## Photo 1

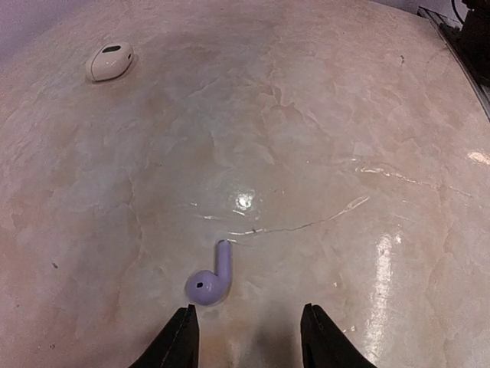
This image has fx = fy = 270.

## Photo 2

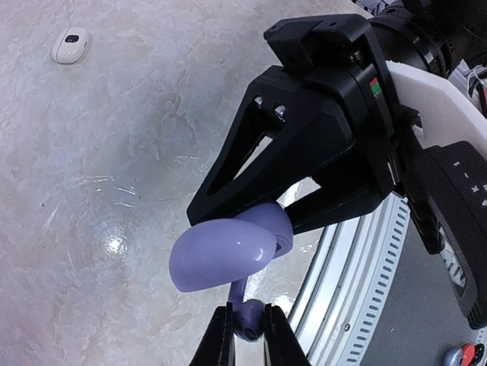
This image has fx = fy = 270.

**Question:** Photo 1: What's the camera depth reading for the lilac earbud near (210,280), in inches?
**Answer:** 4.5 inches

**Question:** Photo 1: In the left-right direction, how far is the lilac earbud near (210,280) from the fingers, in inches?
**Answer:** Left: 0.7 inches

